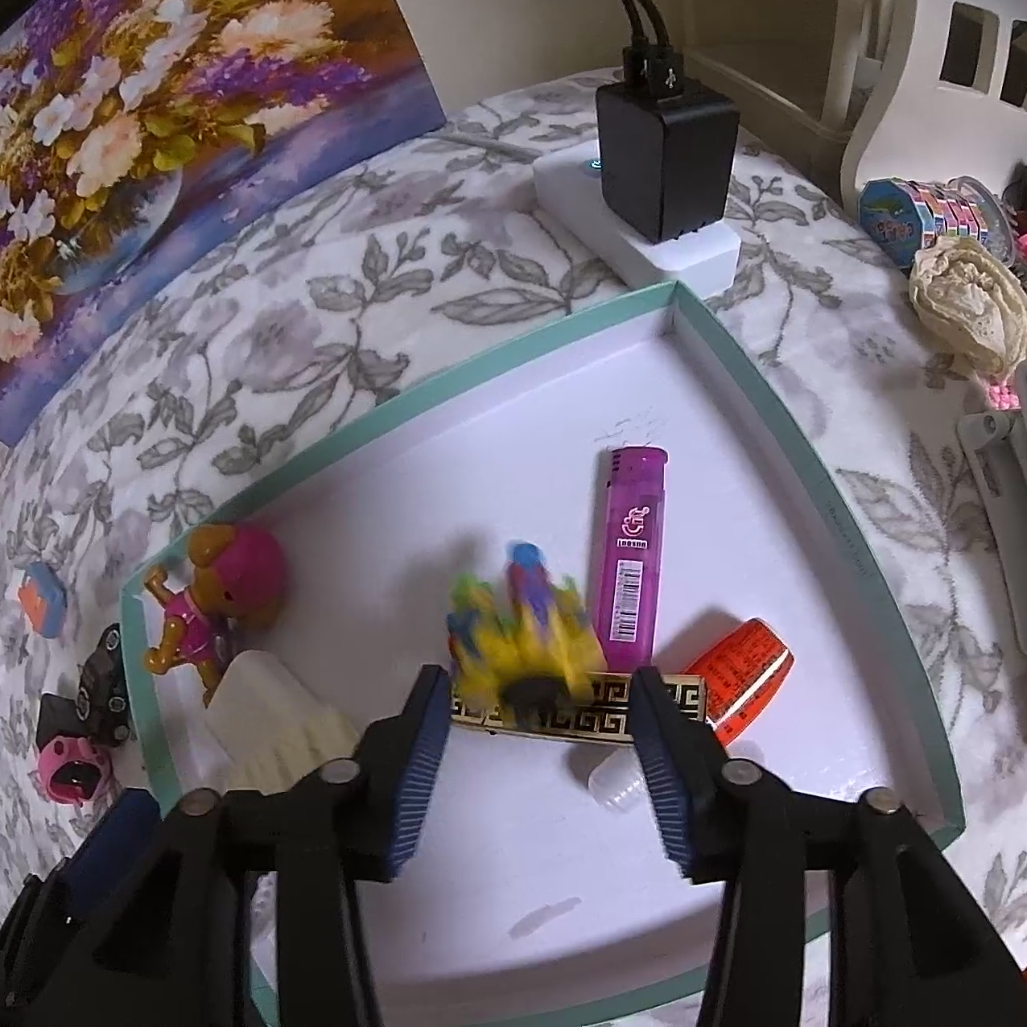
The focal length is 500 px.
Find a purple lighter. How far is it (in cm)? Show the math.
Location: (635, 491)
Edges: (602, 557), (659, 562)
Apparent size = sqrt((659 - 602)^2 + (562 - 557)^2) = 57 px
True size: about 1.9 cm
Distance from the camera = focal length * true size / apparent size = 500 * 1.9 / 57 = 16.7 cm
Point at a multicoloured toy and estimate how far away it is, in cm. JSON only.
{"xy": [514, 650], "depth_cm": 11.8}
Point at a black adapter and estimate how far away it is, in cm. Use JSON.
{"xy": [666, 131], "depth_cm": 11.7}
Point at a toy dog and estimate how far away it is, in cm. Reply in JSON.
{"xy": [241, 575], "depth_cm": 16.3}
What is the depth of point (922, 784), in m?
0.12
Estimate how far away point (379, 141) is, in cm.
27.1
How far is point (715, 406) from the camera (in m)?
0.18
